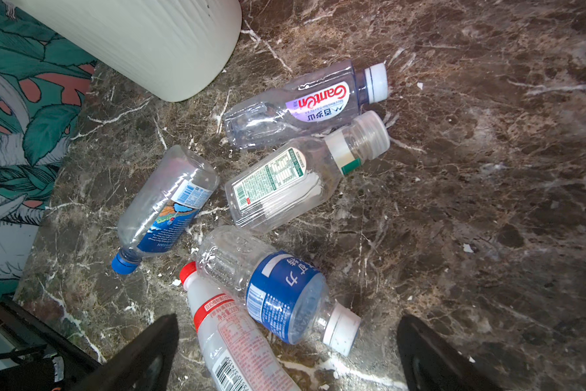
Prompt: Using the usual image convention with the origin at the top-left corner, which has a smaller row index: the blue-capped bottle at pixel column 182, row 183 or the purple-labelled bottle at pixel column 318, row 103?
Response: the purple-labelled bottle

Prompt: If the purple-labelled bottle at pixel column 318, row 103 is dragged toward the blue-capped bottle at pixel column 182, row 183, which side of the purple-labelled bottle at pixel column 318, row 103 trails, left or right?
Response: right

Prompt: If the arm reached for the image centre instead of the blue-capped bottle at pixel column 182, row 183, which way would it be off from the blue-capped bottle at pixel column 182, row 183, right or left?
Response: right

